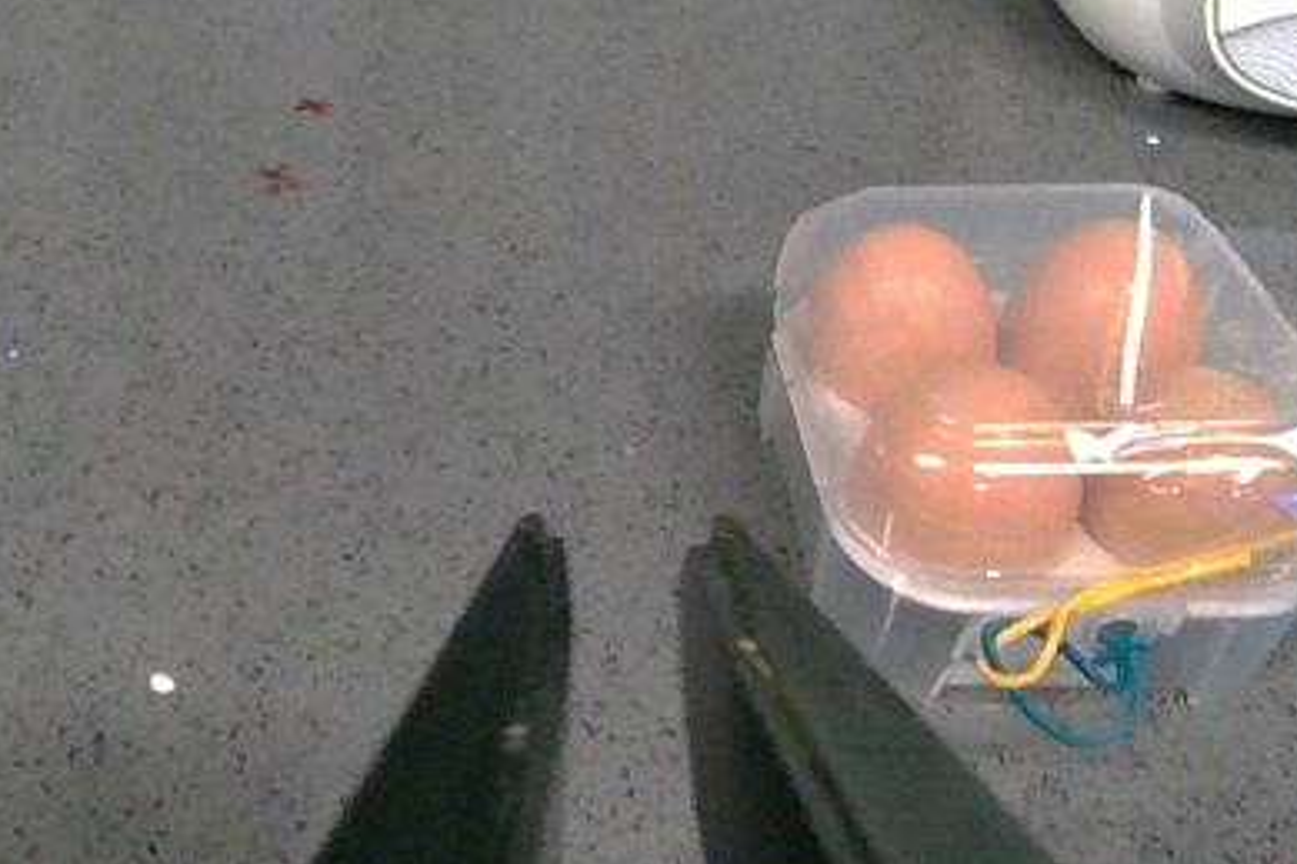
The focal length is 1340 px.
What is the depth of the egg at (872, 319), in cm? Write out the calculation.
True size ≈ 4.2 cm
Opposite edges: (805, 348), (980, 275)
Apparent size = sqrt((980 - 805)^2 + (348 - 275)^2) = 190 px
Depth = focal length * true size / apparent size = 1340 * 4.2 / 190 = 29.6 cm
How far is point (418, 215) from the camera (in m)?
0.401
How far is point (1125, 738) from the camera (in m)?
0.262
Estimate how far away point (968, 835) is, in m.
0.067
